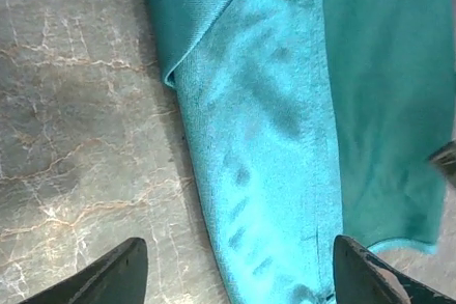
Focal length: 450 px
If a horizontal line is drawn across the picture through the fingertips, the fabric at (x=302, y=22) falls above it.
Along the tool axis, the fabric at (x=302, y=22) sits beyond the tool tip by 4 inches.
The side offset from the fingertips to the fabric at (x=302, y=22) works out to 1 inch right.
